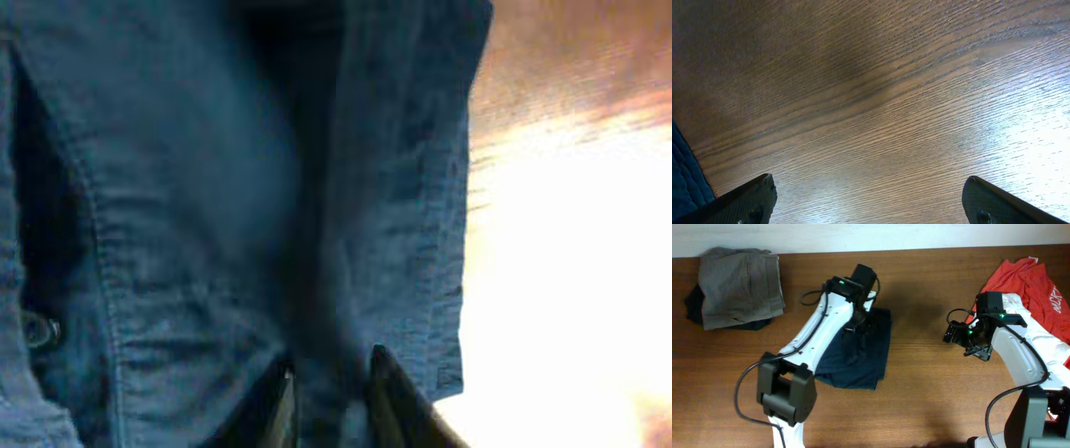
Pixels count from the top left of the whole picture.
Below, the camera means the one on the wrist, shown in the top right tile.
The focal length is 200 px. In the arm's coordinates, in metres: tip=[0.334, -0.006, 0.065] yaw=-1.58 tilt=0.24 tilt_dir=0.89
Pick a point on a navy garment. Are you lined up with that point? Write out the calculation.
Navy garment: at (683, 171)
Going straight down, the gripper lands at: (887, 127)
Gap right in the picture ≈ -0.231 m
Gap up in the picture ≈ -0.069 m
Picture right, in the arm's axes = (cos(yaw), sin(yaw)) = (cos(-1.58), sin(-1.58)) = (-0.009, -1.000)
Picture up, in the arm's axes = (-sin(yaw), cos(yaw)) = (1.000, -0.009)
Move = gap right · picture right + gap up · picture up = -0.231 · (-0.009, -1.000) + (-0.069) · (1.000, -0.009) = (-0.067, 0.232) m
Target = tip + move = (0.334, -0.006) + (-0.067, 0.232) = (0.267, 0.226) m
Length of the move = √((-0.067)² + 0.232²) = 0.241 m
Lined up (within 0.02 m)? 0.241 ≥ 0.02, so no
